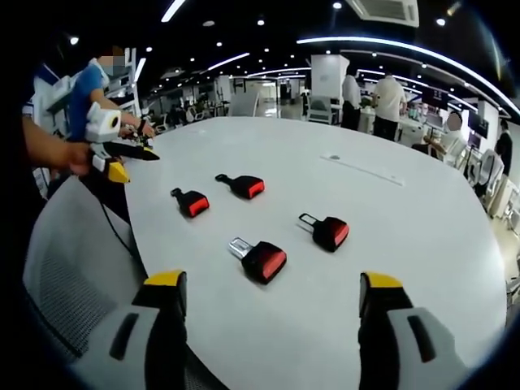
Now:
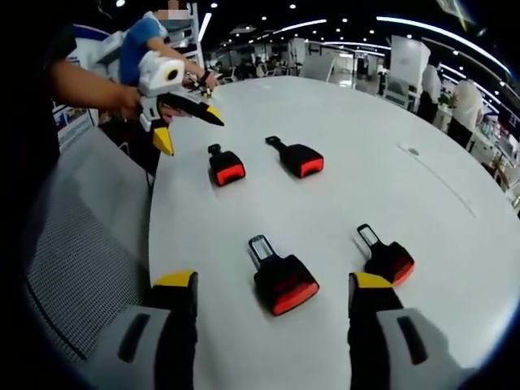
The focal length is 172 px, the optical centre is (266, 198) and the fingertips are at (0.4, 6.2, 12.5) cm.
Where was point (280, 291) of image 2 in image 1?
[262, 260]
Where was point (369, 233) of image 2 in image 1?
[308, 218]
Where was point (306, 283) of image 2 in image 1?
[276, 252]
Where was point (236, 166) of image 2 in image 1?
[201, 199]
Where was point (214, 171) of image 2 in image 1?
[184, 207]
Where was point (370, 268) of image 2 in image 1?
[316, 239]
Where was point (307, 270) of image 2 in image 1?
[274, 245]
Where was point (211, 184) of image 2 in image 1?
[184, 218]
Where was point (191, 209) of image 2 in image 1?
[174, 238]
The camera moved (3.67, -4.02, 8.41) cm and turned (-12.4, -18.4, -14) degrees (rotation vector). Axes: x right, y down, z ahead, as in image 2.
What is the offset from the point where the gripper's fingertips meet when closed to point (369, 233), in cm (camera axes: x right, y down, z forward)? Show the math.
Match in image 1: (308, 218)
Lens distortion: too large to triangulate
Depth: about 17.5 cm
Right of the camera: about 12.2 cm
Down from the camera: about 4.1 cm
Offset = (right, down, depth) - fingertips = (12.2, 4.1, 17.5) - (0.4, 6.2, 12.5) = (11.8, -2.1, 5.0) cm
If I closed now, would that point be between the fingertips? no
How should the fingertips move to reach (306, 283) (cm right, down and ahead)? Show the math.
Match in image 1: (276, 252)
Lens distortion: too large to triangulate
Depth: about 13.2 cm
Right of the camera: about 3.4 cm
Down from the camera: about 7.2 cm
Offset = (right, down, depth) - fingertips = (3.4, 7.2, 13.2) - (0.4, 6.2, 12.5) = (3.0, 1.0, 0.7) cm
If I closed now, would that point be between the fingertips? maybe
